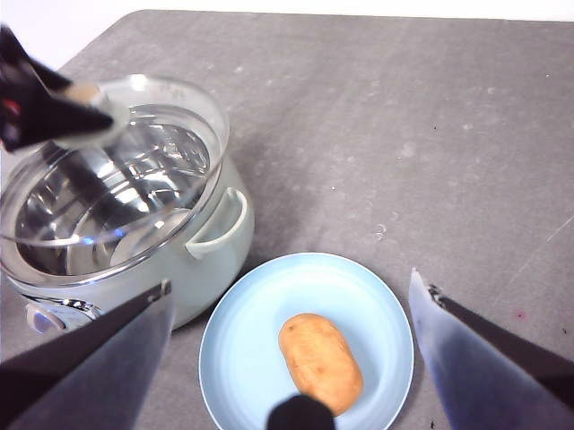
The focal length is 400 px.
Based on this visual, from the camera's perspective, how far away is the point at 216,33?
2.716 feet

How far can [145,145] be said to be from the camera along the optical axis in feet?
1.576

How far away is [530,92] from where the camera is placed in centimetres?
54.8

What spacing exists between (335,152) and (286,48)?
297mm

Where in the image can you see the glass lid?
[134, 170]

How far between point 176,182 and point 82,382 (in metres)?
0.445

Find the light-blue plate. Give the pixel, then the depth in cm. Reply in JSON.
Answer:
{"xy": [242, 349], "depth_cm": 40.1}

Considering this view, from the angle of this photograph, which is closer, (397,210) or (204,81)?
(397,210)

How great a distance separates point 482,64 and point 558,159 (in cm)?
20.8

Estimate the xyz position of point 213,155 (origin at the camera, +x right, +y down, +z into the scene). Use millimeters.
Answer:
(-79, -58, 399)

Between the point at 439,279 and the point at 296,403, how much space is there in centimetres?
32.2

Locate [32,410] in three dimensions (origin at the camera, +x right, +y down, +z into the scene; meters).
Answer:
(-0.043, 0.033, 0.067)

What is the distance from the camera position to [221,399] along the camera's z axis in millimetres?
370

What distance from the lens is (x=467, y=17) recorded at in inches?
27.17

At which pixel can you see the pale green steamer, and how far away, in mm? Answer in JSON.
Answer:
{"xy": [210, 259], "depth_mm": 375}

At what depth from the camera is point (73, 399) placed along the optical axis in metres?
0.078

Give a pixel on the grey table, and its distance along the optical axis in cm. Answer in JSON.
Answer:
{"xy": [403, 134], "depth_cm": 54.7}

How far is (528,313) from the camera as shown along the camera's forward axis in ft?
1.229

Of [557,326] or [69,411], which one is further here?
[557,326]

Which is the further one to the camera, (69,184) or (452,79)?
(452,79)

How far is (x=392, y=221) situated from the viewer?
0.466 meters

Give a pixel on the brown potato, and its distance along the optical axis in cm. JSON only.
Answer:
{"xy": [319, 361], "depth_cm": 32.8}
